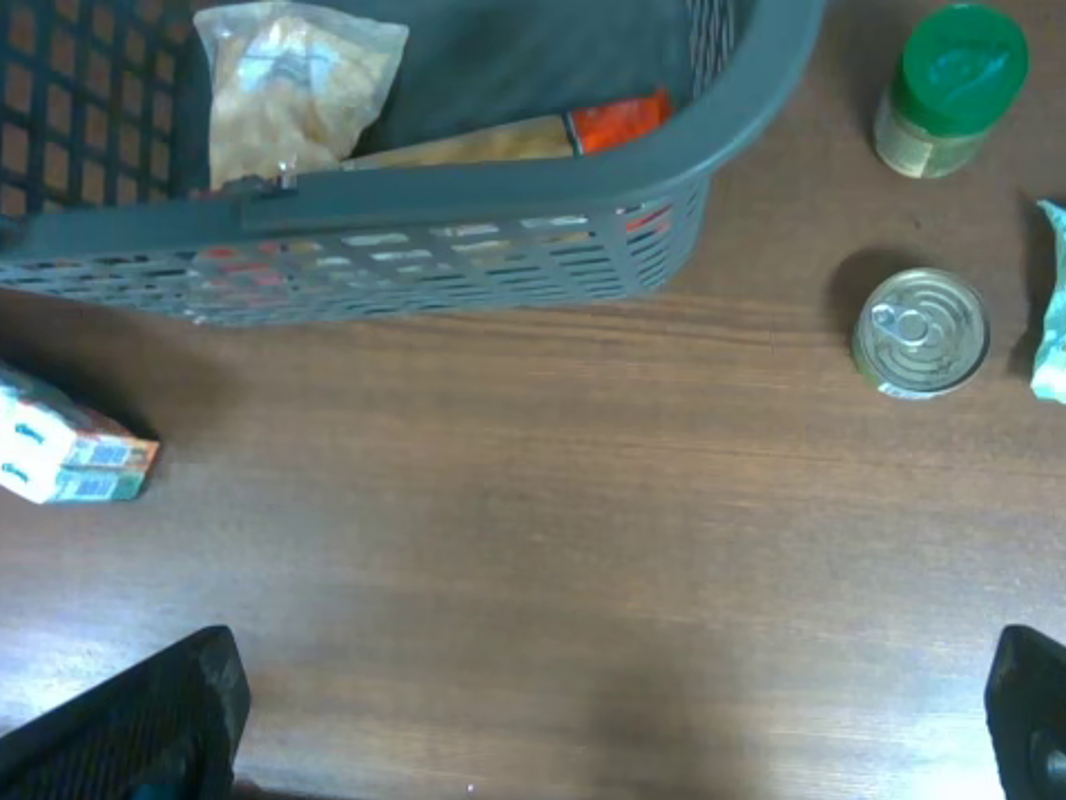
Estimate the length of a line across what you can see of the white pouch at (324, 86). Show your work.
True size ≈ 12.4 cm
Endpoints: (213, 97), (393, 80)
Apparent size = sqrt((393 - 213)^2 + (97 - 80)^2) = 181 px
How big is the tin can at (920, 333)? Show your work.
True size ≈ 7.7 cm
Endpoints: (855, 333), (989, 333)
Apparent size = 989 - 855 = 134 px
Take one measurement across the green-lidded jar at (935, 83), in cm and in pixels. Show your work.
True size ≈ 6.2 cm
Endpoints: (900, 62), (997, 121)
Apparent size = sqrt((997 - 900)^2 + (121 - 62)^2) = 114 px
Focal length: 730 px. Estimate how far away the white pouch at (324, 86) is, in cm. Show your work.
Depth = focal length * true size / apparent size = 730 * 12.4 / 181 = 50.0 cm
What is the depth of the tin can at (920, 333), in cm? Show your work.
Depth = focal length * true size / apparent size = 730 * 7.7 / 134 = 41.9 cm
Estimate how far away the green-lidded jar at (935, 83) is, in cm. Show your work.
Depth = focal length * true size / apparent size = 730 * 6.2 / 114 = 39.7 cm
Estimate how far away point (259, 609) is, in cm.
49.4
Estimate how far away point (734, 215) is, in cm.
48.5
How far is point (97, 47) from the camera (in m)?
0.435
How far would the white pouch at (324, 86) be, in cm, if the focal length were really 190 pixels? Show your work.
Depth = focal length * true size / apparent size = 190 * 12.4 / 181 = 13.0 cm
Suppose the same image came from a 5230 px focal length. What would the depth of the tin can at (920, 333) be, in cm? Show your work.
Depth = focal length * true size / apparent size = 5230 * 7.7 / 134 = 300.5 cm
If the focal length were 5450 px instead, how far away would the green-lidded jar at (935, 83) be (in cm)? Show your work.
Depth = focal length * true size / apparent size = 5450 * 6.2 / 114 = 296.4 cm
